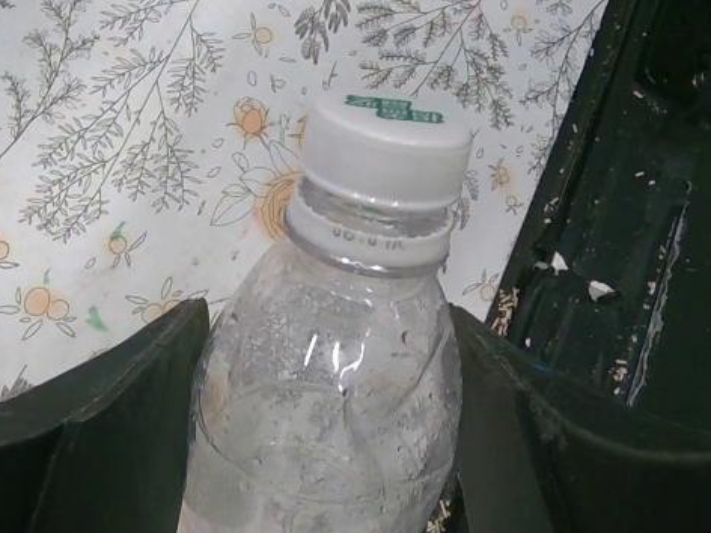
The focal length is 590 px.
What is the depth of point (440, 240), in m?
0.105
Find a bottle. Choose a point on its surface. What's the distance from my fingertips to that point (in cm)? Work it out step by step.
Where the fingertips would meet: pixel (324, 318), depth ≈ 14.9 cm
Bottle: pixel (329, 393), depth ≈ 10.7 cm
Forward = object depth - fingertip depth = 10.7 - 14.9 = -4.2 cm
Right of the fingertips ≈ 0.1 cm
Down from the fingertips ≈ 0.9 cm
Distance = √(forward² + right² + down²) = √((-4.2)² + 0.1² + 0.9²) = 4.3 cm
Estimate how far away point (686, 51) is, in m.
0.352
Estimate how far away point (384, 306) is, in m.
0.107
